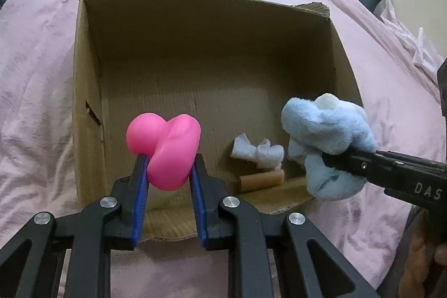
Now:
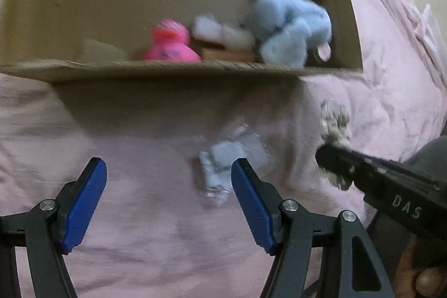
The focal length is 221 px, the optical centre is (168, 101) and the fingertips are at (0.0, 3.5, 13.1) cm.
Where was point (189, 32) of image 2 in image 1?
[226, 155]
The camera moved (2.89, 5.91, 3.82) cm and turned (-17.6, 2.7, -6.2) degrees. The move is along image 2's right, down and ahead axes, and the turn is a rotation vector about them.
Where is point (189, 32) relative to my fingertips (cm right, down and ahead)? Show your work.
Same point in image 1: (226, 155)
Lens distortion: too large to triangulate
Depth by eye: about 20.8 cm
Right of the camera: about 2.0 cm
Down from the camera: about -6.8 cm
Offset = (right, down, depth) - fingertips = (2.0, -6.8, 20.8) - (0.0, 3.5, 13.1) = (2.0, -10.3, 7.7) cm
Is that point where the fingertips would close? no
